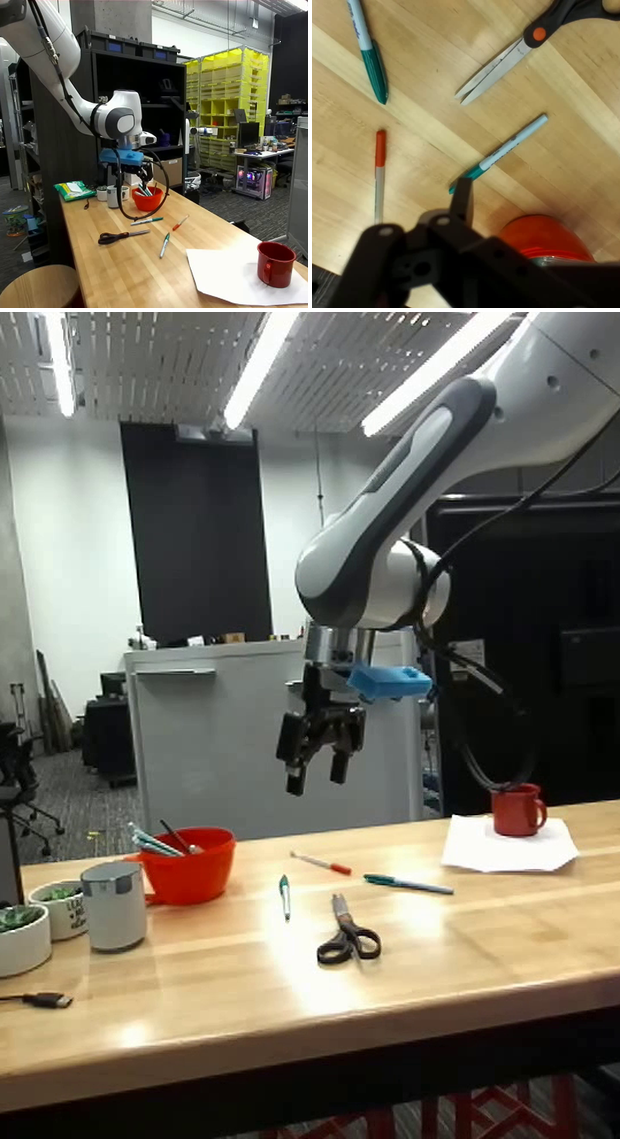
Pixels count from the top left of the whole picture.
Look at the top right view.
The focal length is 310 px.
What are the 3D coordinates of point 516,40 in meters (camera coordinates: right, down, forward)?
(0.046, -0.103, 0.281)

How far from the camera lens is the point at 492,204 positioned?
0.386 meters

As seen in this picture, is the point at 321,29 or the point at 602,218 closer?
the point at 321,29

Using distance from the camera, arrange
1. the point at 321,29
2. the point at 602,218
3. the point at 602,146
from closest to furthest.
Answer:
the point at 321,29 < the point at 602,146 < the point at 602,218

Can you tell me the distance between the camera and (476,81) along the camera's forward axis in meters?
0.299

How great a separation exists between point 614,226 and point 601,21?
26.5 centimetres

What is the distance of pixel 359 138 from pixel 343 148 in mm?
24

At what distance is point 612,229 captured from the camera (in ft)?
1.326

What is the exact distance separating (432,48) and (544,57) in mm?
103

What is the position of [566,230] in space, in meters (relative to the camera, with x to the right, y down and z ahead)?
(0.121, 0.093, 0.368)

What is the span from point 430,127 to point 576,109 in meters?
0.152

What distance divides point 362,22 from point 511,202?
0.812ft

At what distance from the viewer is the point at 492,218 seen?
1.309 ft

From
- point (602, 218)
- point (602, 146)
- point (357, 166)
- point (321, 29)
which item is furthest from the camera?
point (602, 218)

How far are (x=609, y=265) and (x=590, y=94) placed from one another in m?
0.248

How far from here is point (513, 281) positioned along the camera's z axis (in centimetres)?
7.8

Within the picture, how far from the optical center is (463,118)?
32.5cm

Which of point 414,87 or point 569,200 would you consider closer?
point 414,87

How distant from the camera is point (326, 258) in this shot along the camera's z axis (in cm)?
45.6

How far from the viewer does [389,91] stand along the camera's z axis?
313 millimetres

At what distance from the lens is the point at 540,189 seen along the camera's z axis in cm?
37.1

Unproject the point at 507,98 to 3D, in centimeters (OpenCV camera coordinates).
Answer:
(4.2, -5.5, 31.1)

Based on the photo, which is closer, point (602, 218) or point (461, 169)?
point (461, 169)
